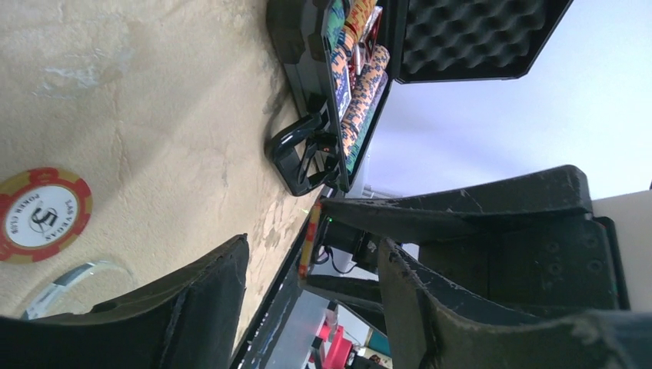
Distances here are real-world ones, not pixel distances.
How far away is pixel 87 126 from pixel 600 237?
218 mm

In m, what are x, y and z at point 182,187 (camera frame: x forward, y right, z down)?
(0.212, -0.096, 0.000)

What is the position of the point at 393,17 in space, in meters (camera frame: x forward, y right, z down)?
(0.434, 0.082, -0.225)

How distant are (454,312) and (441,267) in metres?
0.133

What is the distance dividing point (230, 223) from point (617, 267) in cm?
25.5

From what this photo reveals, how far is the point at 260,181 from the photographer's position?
0.316 metres

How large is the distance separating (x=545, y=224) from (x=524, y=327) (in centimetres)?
13.0

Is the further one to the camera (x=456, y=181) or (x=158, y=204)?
(x=456, y=181)

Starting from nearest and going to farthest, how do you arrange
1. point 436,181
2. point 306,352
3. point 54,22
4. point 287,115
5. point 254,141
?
point 54,22 → point 254,141 → point 287,115 → point 436,181 → point 306,352

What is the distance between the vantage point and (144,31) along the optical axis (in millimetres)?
151

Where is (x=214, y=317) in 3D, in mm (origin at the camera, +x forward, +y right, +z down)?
(98, -35, 39)

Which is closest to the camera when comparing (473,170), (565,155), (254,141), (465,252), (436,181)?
(465,252)

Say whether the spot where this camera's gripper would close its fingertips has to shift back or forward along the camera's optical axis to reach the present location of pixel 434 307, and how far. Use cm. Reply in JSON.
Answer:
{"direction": "back", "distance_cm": 7.6}

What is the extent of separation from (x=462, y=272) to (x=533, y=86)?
52.6 cm

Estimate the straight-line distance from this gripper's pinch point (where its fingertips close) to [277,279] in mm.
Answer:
364

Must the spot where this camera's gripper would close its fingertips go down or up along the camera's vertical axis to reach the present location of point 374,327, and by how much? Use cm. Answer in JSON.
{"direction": "down", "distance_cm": 5.0}

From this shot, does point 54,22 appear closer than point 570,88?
Yes

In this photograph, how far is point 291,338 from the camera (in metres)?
0.643

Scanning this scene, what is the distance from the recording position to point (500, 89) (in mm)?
592

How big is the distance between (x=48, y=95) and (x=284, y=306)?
1.527 feet

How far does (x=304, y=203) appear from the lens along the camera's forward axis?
47.6 cm

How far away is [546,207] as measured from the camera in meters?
0.142

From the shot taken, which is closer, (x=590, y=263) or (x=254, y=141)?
(x=590, y=263)

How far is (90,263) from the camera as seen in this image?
163 millimetres

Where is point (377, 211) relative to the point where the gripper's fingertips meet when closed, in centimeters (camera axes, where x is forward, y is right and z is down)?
(1.9, 3.1, -1.2)

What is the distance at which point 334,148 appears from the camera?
13.77 inches

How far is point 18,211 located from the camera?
12.3 cm
